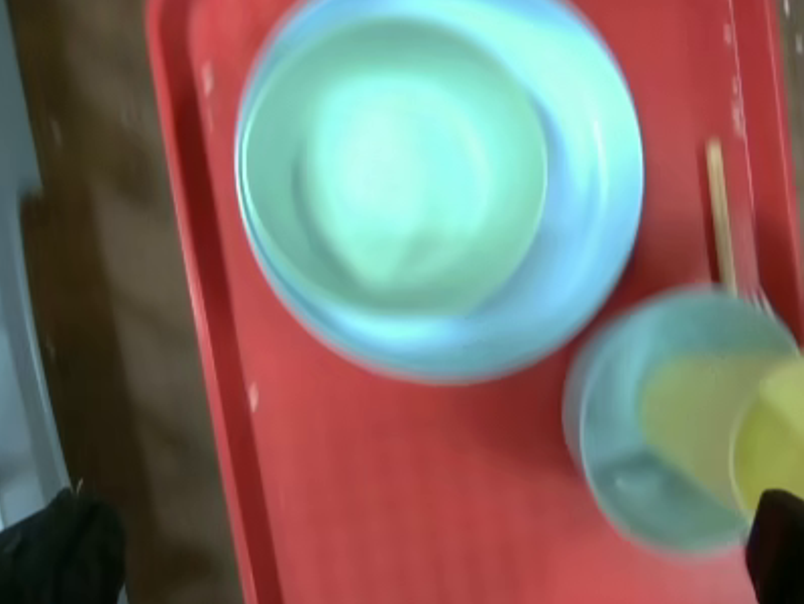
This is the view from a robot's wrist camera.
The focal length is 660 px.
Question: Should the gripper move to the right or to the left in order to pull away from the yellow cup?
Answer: Left.

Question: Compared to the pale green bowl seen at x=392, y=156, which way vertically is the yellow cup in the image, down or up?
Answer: Down.

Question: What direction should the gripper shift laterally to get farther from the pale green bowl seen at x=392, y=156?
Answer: Right.

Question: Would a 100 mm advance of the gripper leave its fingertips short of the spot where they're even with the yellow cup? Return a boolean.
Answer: True

